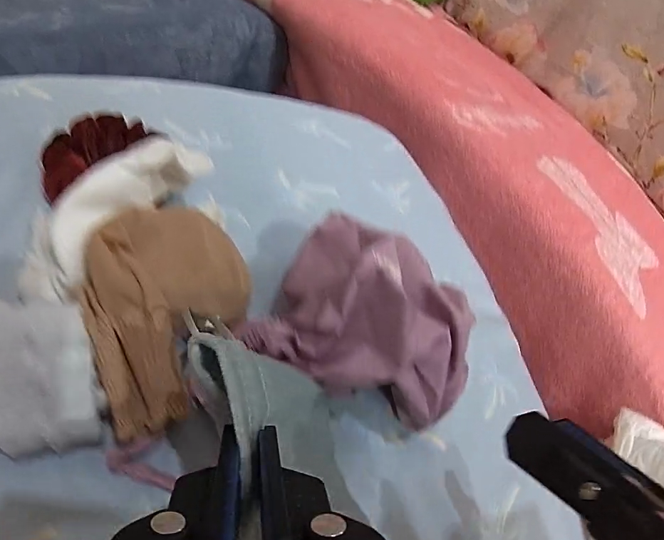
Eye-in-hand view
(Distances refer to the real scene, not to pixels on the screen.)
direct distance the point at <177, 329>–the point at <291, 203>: 0.15 metres
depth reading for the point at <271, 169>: 0.31 metres
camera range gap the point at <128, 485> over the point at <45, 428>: 0.02 metres
